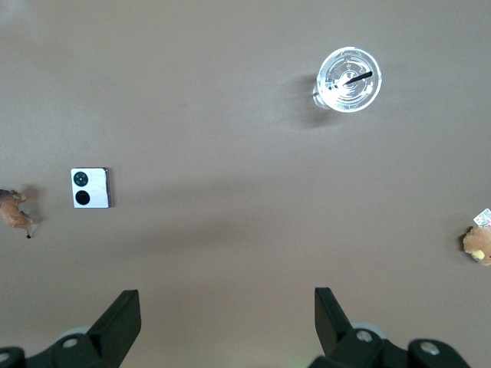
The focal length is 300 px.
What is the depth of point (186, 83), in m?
0.60
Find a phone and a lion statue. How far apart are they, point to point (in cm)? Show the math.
Phone: at (91, 188), depth ≈ 62.3 cm
Lion statue: at (13, 213), depth ≈ 62.3 cm
Gap in the image plane ≈ 17.5 cm
Depth gap = 62.3 - 62.3 = 0.0 cm
Distance = √(gap in the image plane² + depth gap²) = √(17.5² + 0.0²) = 17.5 cm
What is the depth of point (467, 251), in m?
0.61
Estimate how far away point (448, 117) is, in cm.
58.6
